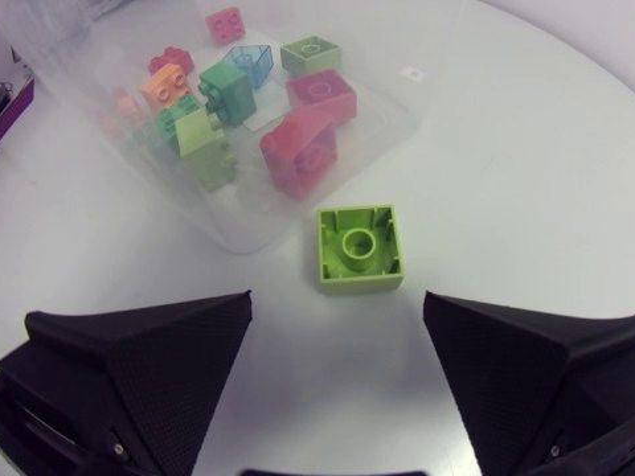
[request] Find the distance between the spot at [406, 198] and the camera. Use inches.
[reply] 5.8
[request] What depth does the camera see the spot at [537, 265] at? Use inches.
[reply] 4.8
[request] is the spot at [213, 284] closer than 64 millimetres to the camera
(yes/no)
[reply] No
